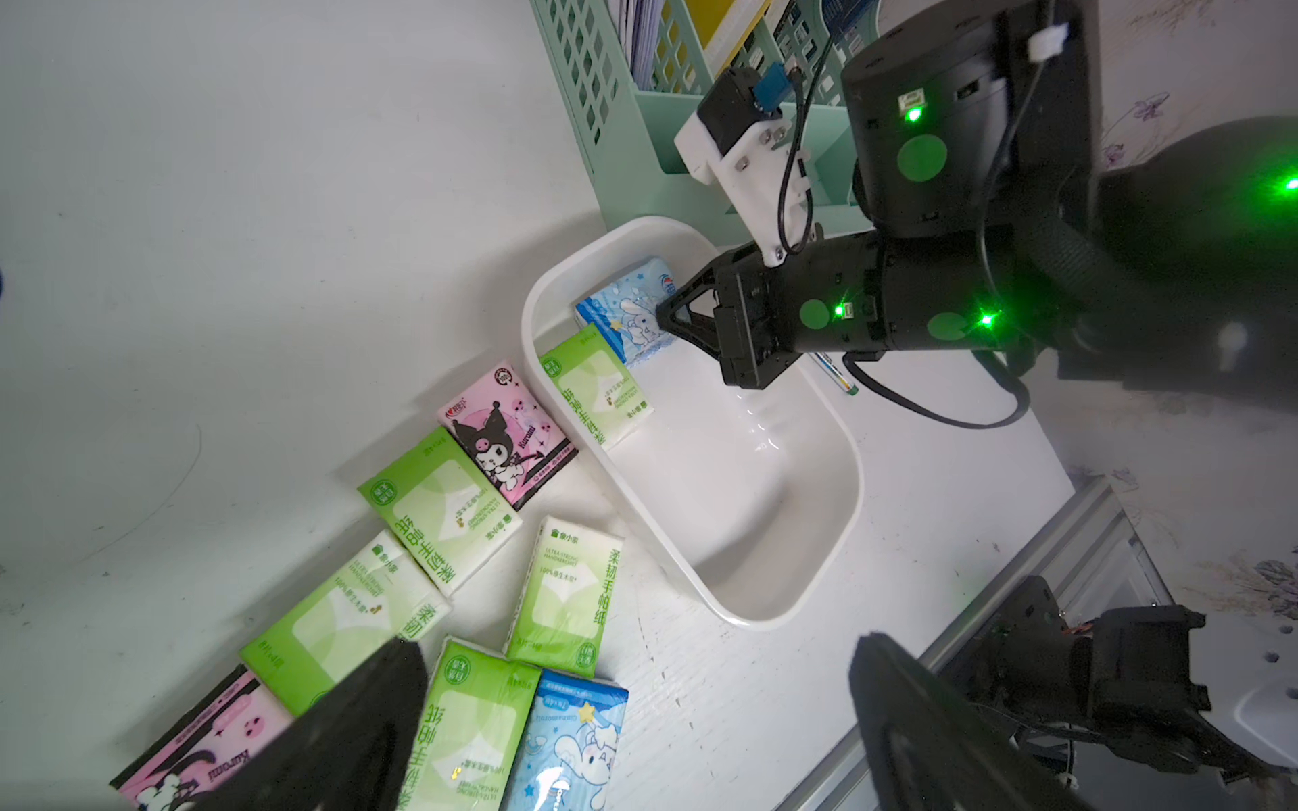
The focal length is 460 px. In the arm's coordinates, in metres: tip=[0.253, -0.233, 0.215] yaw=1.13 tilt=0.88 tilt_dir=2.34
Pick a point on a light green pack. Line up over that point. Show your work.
Light green pack: at (453, 519)
Going straight down, the gripper lands at: (505, 602)
Offset right in the picture ≈ -0.037 m
Offset up in the picture ≈ 0.042 m
Picture right, in the arm's axes = (cos(yaw), sin(yaw)) = (cos(1.13), sin(1.13)) = (0.427, 0.904)
Picture up, in the arm's axes = (-sin(yaw), cos(yaw)) = (-0.904, 0.427)
Move = offset right × picture right + offset up × picture up = -0.037 × (0.427, 0.904) + 0.042 × (-0.904, 0.427) = (-0.054, -0.016) m
New position = tip + move = (0.253, -0.233) + (-0.054, -0.016) = (0.199, -0.249) m
Distance to move = √((-0.054)² + (-0.016)²) = 0.056 m
Lined up to begin with (within 0.02 m)? 0.056 ≥ 0.02, so no
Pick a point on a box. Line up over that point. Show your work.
Box: at (556, 634)
Going straight down, the gripper lands at: (505, 602)
Offset right in the picture ≈ 0.025 m
Offset up in the picture ≈ -0.015 m
Picture right, in the arm's axes = (cos(yaw), sin(yaw)) = (cos(1.13), sin(1.13)) = (0.427, 0.904)
Picture up, in the arm's axes = (-sin(yaw), cos(yaw)) = (-0.904, 0.427)
Move = offset right × picture right + offset up × picture up = 0.025 × (0.427, 0.904) + (-0.015) × (-0.904, 0.427) = (0.024, 0.016) m
New position = tip + move = (0.253, -0.233) + (0.024, 0.016) = (0.277, -0.217) m
Distance to move = √(0.024² + 0.016²) = 0.029 m
Lined up to begin with (within 0.02 m)? 0.029 ≥ 0.02, so no
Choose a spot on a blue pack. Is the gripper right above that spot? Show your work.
Blue pack: at (561, 775)
Going straight down, the gripper lands at: (505, 602)
Offset right in the picture ≈ 0.031 m
Offset up in the picture ≈ -0.077 m
Picture right, in the arm's axes = (cos(yaw), sin(yaw)) = (cos(1.13), sin(1.13)) = (0.427, 0.904)
Picture up, in the arm's axes = (-sin(yaw), cos(yaw)) = (-0.904, 0.427)
Move = offset right × picture right + offset up × picture up = 0.031 × (0.427, 0.904) + (-0.077) × (-0.904, 0.427) = (0.083, -0.005) m
New position = tip + move = (0.253, -0.233) + (0.083, -0.005) = (0.336, -0.238) m
Distance to move = √(0.083² + (-0.005)²) = 0.083 m
Lined up (within 0.02 m)? 0.083 ≥ 0.02, so no
